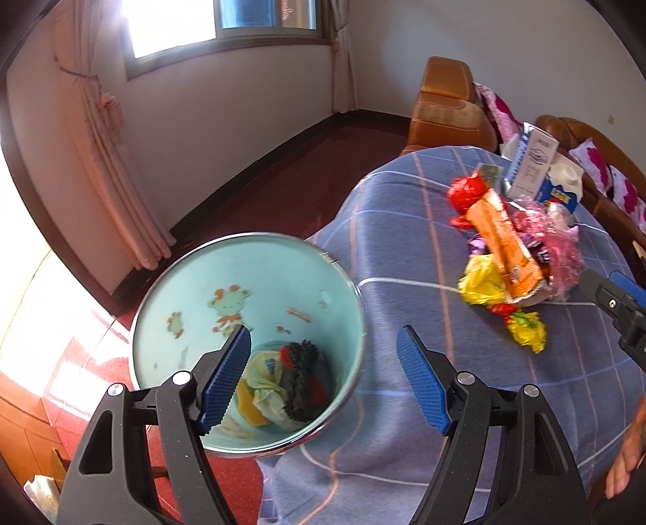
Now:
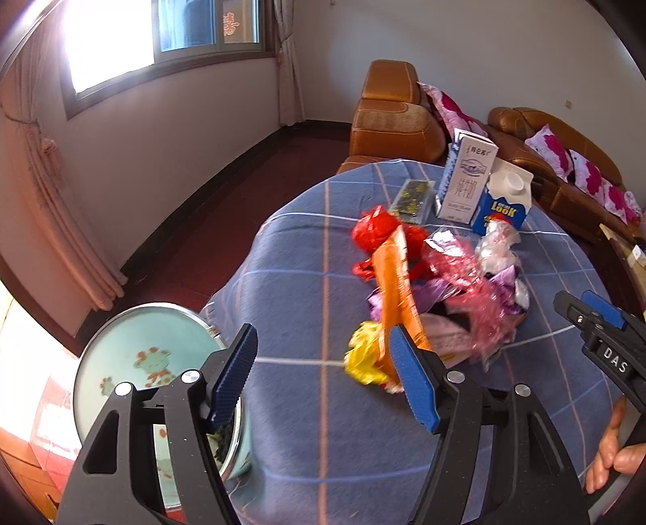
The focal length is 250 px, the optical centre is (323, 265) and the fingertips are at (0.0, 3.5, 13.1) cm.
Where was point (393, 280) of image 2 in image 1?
[493, 225]
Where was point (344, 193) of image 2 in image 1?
[431, 164]
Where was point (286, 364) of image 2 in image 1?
[412, 284]
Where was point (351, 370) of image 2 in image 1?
[468, 292]
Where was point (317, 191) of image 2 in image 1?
[408, 159]
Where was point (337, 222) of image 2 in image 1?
[431, 185]
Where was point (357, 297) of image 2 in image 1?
[457, 243]
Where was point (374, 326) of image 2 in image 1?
[486, 256]
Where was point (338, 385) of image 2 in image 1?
[455, 306]
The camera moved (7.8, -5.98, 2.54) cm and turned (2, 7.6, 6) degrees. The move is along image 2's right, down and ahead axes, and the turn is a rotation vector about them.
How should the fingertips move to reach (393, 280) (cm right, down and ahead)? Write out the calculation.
In image 1: (493, 225)
Lens distortion: too large to triangulate
Depth by eye ≈ 19.0 cm
Right of the camera ≈ 5.5 cm
Down from the camera ≈ 1.2 cm
Offset = (right, down, depth) - fingertips = (5.5, 1.2, 19.0) - (0.0, 3.5, 13.1) = (5.5, -2.3, 5.9) cm
Is that point where the fingertips would close? no
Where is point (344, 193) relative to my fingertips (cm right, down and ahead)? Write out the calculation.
In image 1: (431, 164)
Lens distortion: too large to triangulate
Depth by eye ≈ 34.7 cm
Right of the camera ≈ 3.0 cm
Down from the camera ≈ -10.3 cm
Offset = (right, down, depth) - fingertips = (3.0, -10.3, 34.7) - (0.0, 3.5, 13.1) = (3.0, -13.8, 21.6) cm
Is that point where the fingertips would close? no
